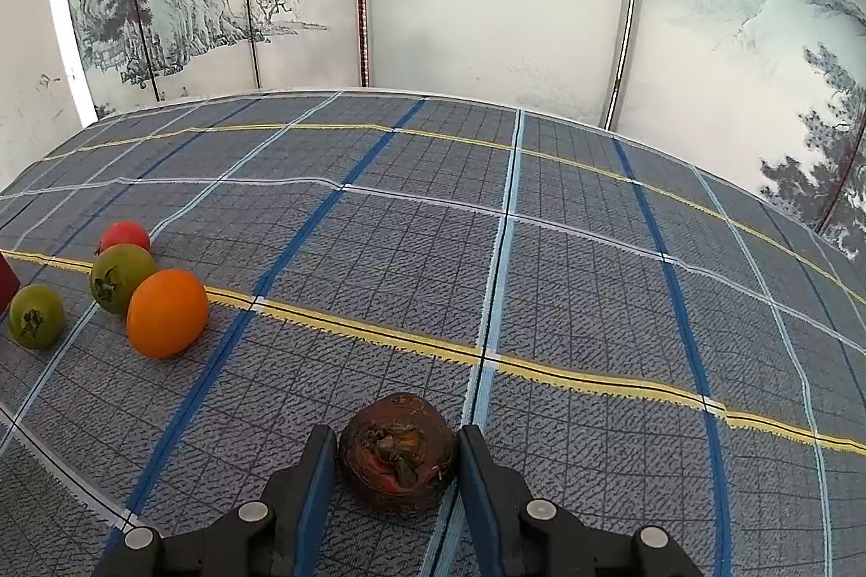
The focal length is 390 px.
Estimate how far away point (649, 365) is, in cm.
14.4
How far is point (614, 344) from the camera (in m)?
0.152
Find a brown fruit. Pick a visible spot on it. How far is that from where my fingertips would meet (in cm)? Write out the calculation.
Where the fingertips would meet: pixel (395, 445), depth ≈ 12.9 cm
Brown fruit: pixel (397, 446), depth ≈ 10.5 cm
Forward = object depth - fingertip depth = 10.5 - 12.9 = -2.4 cm
Right of the fingertips ≈ 0.0 cm
Down from the fingertips ≈ -0.6 cm
Total distance = √(forward² + right² + down²) = √((-2.4)² + 0.0² + (-0.6)²) = 2.5 cm
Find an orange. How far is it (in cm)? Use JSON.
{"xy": [168, 309], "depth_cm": 13.7}
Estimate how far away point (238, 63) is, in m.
0.896
